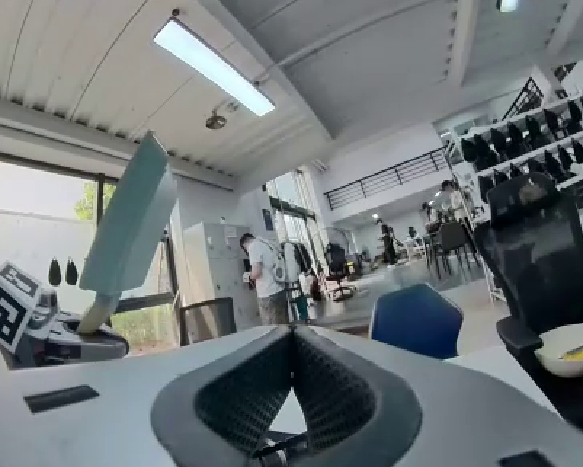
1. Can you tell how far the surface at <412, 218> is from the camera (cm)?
Depth: 451.6 cm.
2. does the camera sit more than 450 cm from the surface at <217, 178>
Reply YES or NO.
NO
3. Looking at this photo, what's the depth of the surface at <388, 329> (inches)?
I'd estimate 37.6 in.
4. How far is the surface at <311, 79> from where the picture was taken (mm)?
2058 mm.
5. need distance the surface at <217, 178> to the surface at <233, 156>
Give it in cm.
It comes to 49.9 cm.
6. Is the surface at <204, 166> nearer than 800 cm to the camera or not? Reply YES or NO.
YES
